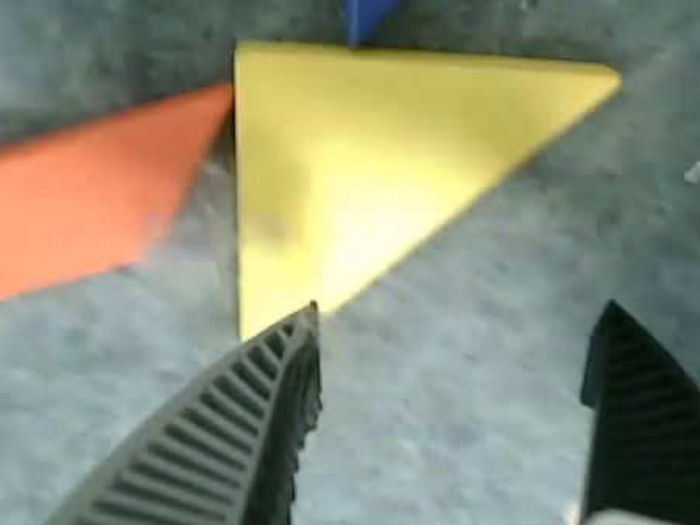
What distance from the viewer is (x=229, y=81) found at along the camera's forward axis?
0.433ft

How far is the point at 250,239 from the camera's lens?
0.462 feet

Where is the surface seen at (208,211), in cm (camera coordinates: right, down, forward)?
(-2.9, -1.0, 14.4)

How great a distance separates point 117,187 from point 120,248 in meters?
0.01

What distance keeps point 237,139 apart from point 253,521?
0.07 meters

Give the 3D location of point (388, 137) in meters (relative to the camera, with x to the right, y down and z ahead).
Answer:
(0.007, -0.023, 0.132)

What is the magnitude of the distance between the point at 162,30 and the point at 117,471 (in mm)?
77

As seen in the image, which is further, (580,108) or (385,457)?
(385,457)

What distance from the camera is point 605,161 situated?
0.14 metres

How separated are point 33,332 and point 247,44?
0.08 metres

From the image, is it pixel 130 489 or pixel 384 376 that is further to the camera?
pixel 384 376

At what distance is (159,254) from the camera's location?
148 mm

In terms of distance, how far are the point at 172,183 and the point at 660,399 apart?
0.09 meters

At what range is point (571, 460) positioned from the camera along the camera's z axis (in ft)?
0.59

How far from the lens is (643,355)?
0.11 meters

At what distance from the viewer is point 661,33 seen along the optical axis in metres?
0.13

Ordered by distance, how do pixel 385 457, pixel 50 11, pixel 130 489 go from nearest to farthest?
pixel 130 489, pixel 50 11, pixel 385 457

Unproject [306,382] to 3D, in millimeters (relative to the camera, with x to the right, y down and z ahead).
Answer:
(-7, 20, 117)

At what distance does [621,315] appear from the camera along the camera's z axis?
4.77 inches

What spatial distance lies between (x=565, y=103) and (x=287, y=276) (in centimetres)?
6.5

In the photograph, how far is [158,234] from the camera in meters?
0.14

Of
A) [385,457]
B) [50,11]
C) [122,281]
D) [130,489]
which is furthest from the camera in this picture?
[385,457]

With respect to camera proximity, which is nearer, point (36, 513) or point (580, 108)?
point (580, 108)
